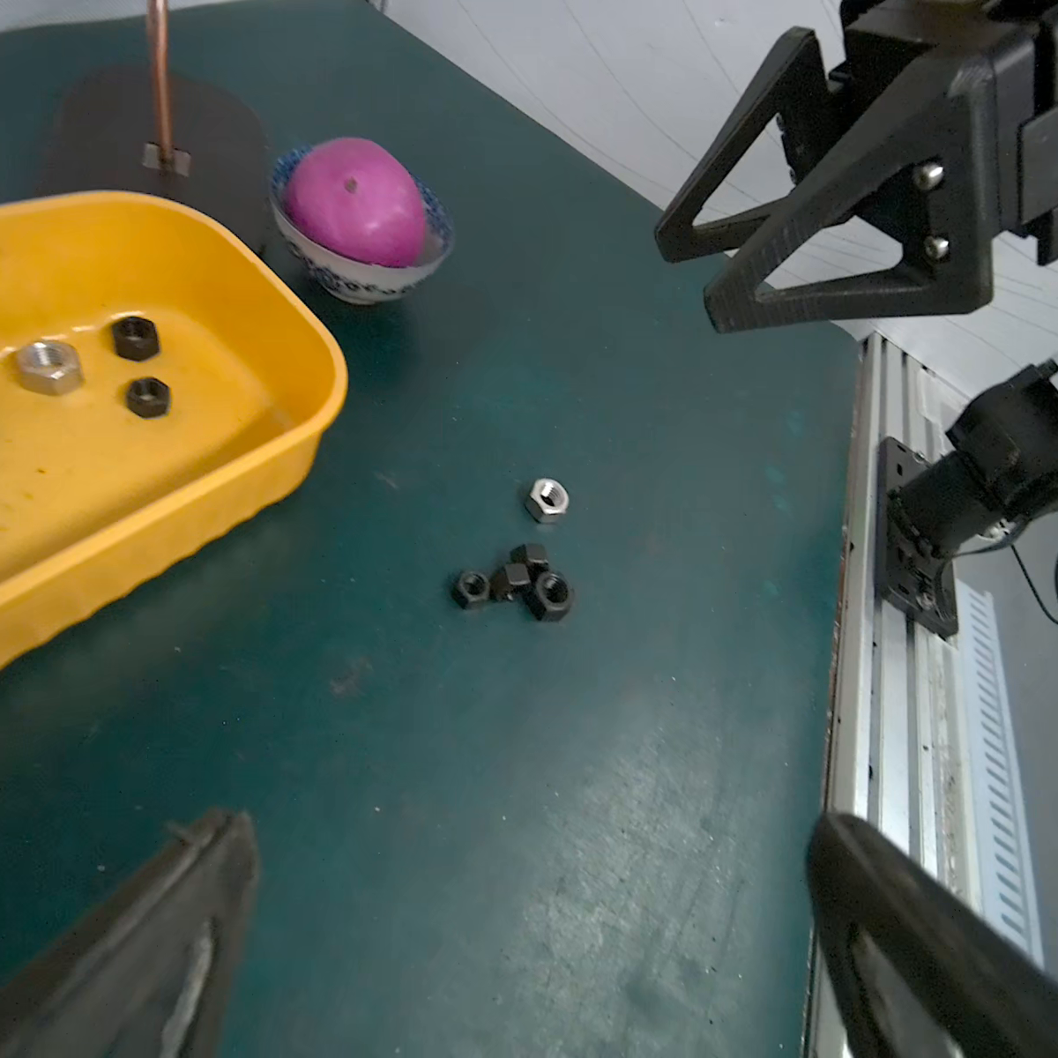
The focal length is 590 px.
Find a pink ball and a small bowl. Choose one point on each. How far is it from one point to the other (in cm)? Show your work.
Pink ball: at (350, 196), depth ≈ 33.9 cm
Small bowl: at (368, 284), depth ≈ 36.5 cm
Difference in the image plane ≈ 3.8 cm
Depth difference = 36.5 - 33.9 = 2.6 cm
Distance = sqrt(difference in the image plane^2 + depth difference^2) = sqrt(3.8^2 + 2.6^2) = 4.6 cm
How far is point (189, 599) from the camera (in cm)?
26.5
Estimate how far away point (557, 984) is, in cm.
24.1
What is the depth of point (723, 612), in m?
0.38
